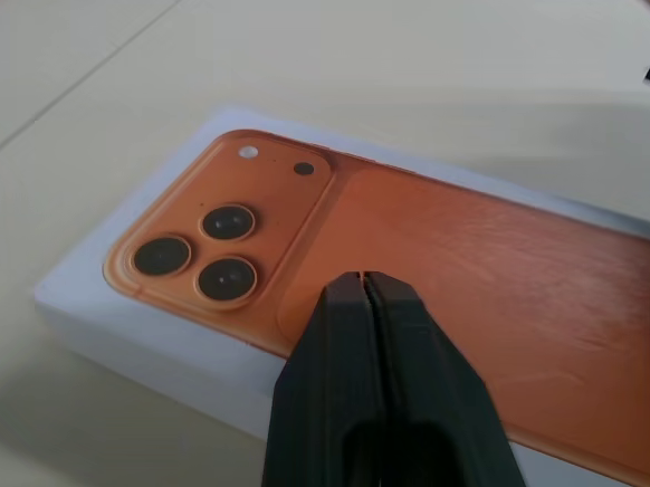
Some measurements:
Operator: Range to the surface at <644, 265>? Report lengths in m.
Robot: 0.120 meters
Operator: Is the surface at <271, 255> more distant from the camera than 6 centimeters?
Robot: Yes
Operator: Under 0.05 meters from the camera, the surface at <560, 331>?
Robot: No
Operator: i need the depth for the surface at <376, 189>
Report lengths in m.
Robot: 0.132 meters
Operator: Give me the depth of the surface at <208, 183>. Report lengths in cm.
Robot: 12.6 centimeters
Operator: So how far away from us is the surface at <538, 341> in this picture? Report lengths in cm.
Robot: 10.1 centimeters
